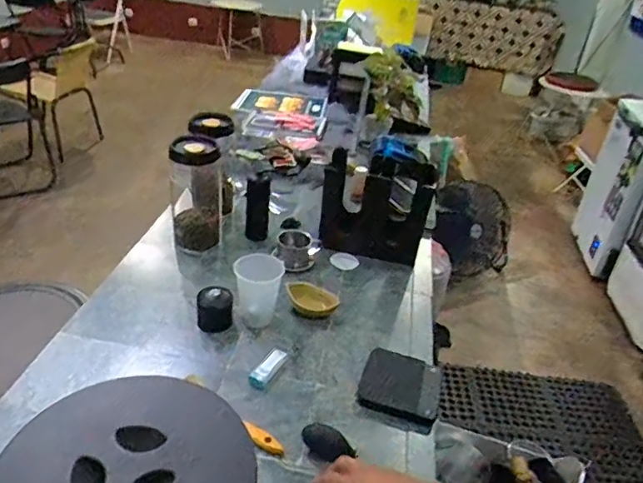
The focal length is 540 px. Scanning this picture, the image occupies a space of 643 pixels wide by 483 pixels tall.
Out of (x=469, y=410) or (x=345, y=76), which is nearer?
(x=345, y=76)

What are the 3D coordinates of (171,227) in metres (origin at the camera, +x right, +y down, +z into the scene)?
(-0.330, -0.030, 1.186)

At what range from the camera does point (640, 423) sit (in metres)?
2.31

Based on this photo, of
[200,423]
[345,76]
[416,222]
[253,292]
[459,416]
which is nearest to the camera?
[200,423]

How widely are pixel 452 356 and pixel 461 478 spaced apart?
155.8 cm

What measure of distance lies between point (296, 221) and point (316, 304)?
350 millimetres

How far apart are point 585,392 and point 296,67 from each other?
193.1 cm

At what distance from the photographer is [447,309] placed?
8.648ft

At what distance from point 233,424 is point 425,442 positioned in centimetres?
43.1

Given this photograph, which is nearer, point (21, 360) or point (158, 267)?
point (158, 267)

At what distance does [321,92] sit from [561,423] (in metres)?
1.67

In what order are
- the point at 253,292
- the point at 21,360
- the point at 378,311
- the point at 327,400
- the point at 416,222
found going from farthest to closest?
1. the point at 21,360
2. the point at 416,222
3. the point at 378,311
4. the point at 253,292
5. the point at 327,400

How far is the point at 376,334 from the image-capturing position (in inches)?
39.73

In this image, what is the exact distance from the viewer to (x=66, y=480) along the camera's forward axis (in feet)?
1.37

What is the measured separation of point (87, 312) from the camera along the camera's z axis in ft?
3.26

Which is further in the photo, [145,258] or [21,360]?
[21,360]

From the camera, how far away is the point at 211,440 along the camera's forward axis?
0.47 meters

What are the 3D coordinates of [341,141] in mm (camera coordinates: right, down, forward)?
(69, -354, 1896)

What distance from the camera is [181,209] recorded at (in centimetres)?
118.6

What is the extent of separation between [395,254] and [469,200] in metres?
1.68

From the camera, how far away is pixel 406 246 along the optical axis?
126.2 centimetres

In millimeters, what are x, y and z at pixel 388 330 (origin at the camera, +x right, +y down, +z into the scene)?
(129, 171, 1037)

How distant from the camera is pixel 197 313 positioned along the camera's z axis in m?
0.97
